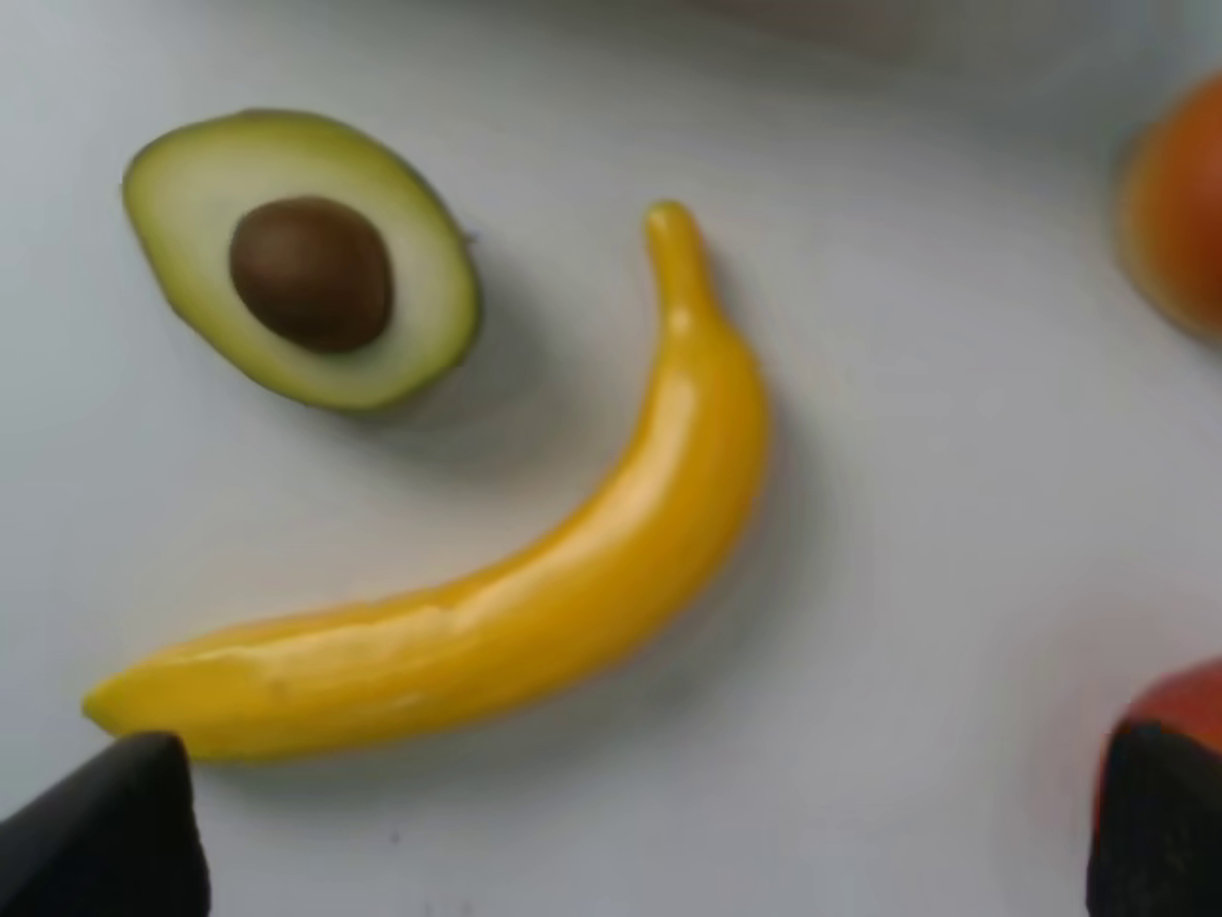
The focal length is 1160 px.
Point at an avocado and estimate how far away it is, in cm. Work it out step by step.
Pixel: (294, 239)
Edge pixels: (220, 119), (400, 398)
Size in the image = sqrt((400 - 220)**2 + (398 - 119)**2) = 332 px
True size ~ 7.3 cm
Distance from the camera = focal length * true size / size in the image = 1160 * 7.3 / 332 = 25.5 cm
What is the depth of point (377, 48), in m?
0.30
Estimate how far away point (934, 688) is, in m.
0.32
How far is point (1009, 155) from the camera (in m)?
0.31
